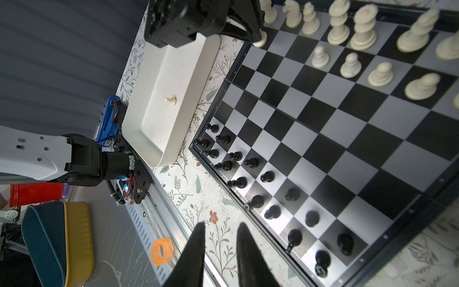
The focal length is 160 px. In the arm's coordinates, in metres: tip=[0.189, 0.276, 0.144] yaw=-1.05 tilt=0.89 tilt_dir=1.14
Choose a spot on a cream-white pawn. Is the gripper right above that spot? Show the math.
Cream-white pawn: pixel (381, 75)
Where the gripper would land: (276, 204)
Gap right in the picture ~ 0.100 m
Gap up in the picture ~ 0.106 m
Picture right, in the arm's axes = (cos(yaw), sin(yaw)) = (cos(-1.05), sin(-1.05)) = (0.498, -0.867)
Picture up, in the arm's axes = (-sin(yaw), cos(yaw)) = (0.867, 0.498)
Move = gap right * picture right + gap up * picture up = 0.100 * (0.498, -0.867) + 0.106 * (0.867, 0.498) = (0.142, -0.034) m
Target = tip + move = (0.189, 0.276) + (0.142, -0.034) = (0.331, 0.242) m
Length of the move = sqrt(0.142**2 + (-0.034)**2) = 0.146 m
Lined up (within 0.02 m)? 0.146 >= 0.02, so no
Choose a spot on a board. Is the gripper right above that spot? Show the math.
Board: pixel (359, 146)
Where the gripper would land: (276, 204)
Gap right in the picture ~ 0.080 m
Gap up in the picture ~ 0.055 m
Picture right, in the arm's axes = (cos(yaw), sin(yaw)) = (cos(-1.05), sin(-1.05)) = (0.498, -0.867)
Picture up, in the arm's axes = (-sin(yaw), cos(yaw)) = (0.867, 0.498)
Move = gap right * picture right + gap up * picture up = 0.080 * (0.498, -0.867) + 0.055 * (0.867, 0.498) = (0.088, -0.042) m
Target = tip + move = (0.189, 0.276) + (0.088, -0.042) = (0.277, 0.234) m
Length of the move = sqrt(0.088**2 + (-0.042)**2) = 0.098 m
Lined up (within 0.02 m)? 0.098 >= 0.02, so no
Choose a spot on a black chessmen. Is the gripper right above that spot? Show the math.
Black chessmen: pixel (266, 177)
Where the gripper would land: (276, 204)
Gap right in the picture ~ -0.005 m
Gap up in the picture ~ 0.028 m
Picture right, in the arm's axes = (cos(yaw), sin(yaw)) = (cos(-1.05), sin(-1.05)) = (0.498, -0.867)
Picture up, in the arm's axes = (-sin(yaw), cos(yaw)) = (0.867, 0.498)
Move = gap right * picture right + gap up * picture up = -0.005 * (0.498, -0.867) + 0.028 * (0.867, 0.498) = (0.022, 0.018) m
Target = tip + move = (0.189, 0.276) + (0.022, 0.018) = (0.211, 0.294) m
Length of the move = sqrt(0.022**2 + 0.018**2) = 0.028 m
Lined up (within 0.02 m)? 0.028 >= 0.02, so no
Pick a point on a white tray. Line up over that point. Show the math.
White tray: pixel (174, 69)
Where the gripper would land: (276, 204)
Gap right in the picture ~ -0.212 m
Gap up in the picture ~ 0.252 m
Picture right, in the arm's axes = (cos(yaw), sin(yaw)) = (cos(-1.05), sin(-1.05)) = (0.498, -0.867)
Picture up, in the arm's axes = (-sin(yaw), cos(yaw)) = (0.867, 0.498)
Move = gap right * picture right + gap up * picture up = -0.212 * (0.498, -0.867) + 0.252 * (0.867, 0.498) = (0.113, 0.309) m
Target = tip + move = (0.189, 0.276) + (0.113, 0.309) = (0.302, 0.585) m
Length of the move = sqrt(0.113**2 + 0.309**2) = 0.329 m
Lined up to begin with (within 0.02 m)? 0.329 >= 0.02, so no
